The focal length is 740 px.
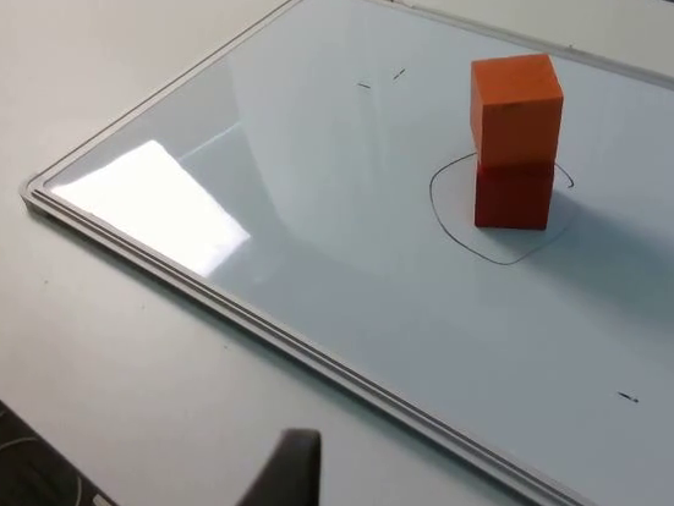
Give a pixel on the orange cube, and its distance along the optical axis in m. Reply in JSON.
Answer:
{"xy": [518, 105], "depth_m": 0.456}

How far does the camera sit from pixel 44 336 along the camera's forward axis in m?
0.506

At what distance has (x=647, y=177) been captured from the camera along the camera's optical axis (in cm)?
54.8

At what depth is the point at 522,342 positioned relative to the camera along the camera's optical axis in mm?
456

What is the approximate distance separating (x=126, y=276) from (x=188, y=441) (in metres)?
0.151

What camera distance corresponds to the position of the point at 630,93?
620mm

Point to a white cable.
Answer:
(80, 499)

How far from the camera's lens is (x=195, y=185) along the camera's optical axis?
1.953 ft

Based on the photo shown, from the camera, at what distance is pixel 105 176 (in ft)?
2.016

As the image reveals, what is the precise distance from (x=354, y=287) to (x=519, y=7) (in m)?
0.398

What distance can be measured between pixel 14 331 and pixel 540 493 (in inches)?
13.98

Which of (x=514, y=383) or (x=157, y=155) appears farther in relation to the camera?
(x=157, y=155)

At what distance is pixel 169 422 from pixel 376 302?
151mm

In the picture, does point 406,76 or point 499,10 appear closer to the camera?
point 406,76

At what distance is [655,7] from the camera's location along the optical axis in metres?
0.721

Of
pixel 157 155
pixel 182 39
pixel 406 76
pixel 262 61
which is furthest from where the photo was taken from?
pixel 182 39

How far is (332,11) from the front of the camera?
2.500 ft

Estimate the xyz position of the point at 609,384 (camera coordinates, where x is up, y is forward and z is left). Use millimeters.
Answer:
(-77, 431, -158)

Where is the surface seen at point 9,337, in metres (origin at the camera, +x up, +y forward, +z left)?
(-0.058, 0.508, 0.220)
